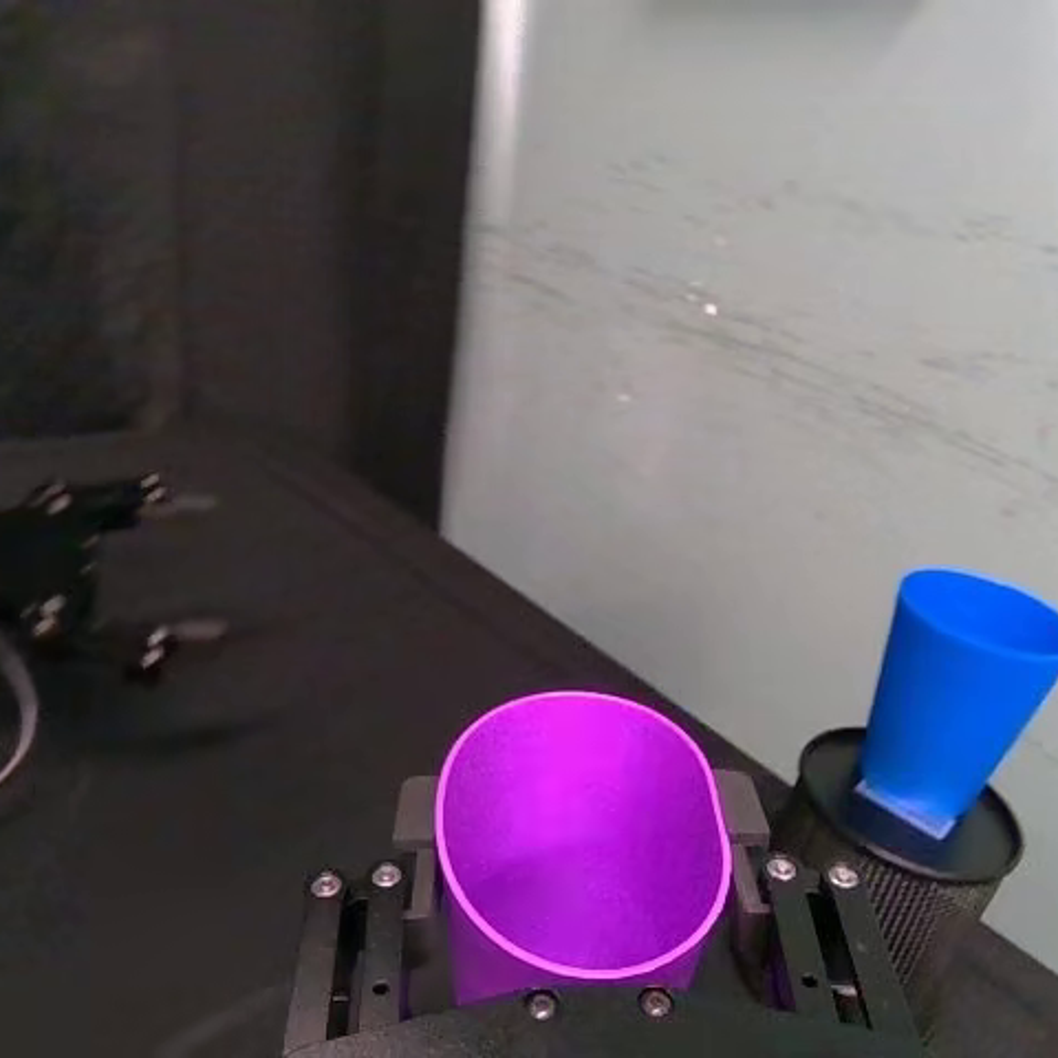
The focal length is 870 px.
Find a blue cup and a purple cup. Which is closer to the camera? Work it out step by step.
Blue cup: at (977, 649), depth ~ 29.2 cm
Purple cup: at (580, 821), depth ~ 17.4 cm
Depths: 17.4 < 29.2
Answer: purple cup
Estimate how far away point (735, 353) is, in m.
0.781
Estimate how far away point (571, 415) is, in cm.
96.6
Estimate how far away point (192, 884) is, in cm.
36.9
